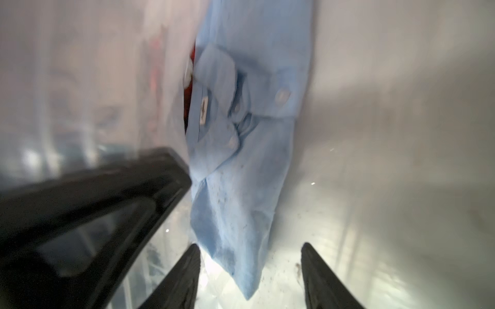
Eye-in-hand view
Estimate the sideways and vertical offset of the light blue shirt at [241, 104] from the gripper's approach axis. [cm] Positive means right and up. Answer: [-0.7, 5.3]
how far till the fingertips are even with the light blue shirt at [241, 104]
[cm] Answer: 10.3
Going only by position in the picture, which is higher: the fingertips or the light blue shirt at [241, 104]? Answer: The light blue shirt at [241, 104]
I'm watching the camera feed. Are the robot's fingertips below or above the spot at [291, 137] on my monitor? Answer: Below
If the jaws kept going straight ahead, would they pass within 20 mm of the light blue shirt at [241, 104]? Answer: No
